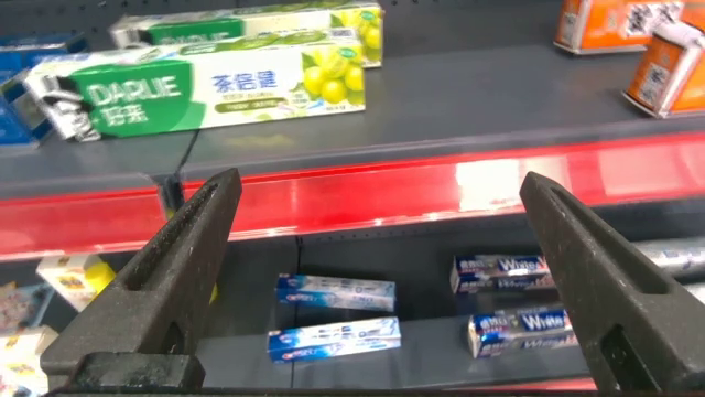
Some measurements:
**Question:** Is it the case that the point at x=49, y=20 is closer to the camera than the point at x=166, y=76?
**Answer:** No

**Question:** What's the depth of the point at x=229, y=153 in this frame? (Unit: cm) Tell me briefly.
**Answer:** Roughly 23.4 centimeters.

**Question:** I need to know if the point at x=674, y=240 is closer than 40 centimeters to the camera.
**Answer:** No

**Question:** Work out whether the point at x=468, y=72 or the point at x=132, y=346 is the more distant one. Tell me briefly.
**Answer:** That's the point at x=468, y=72.

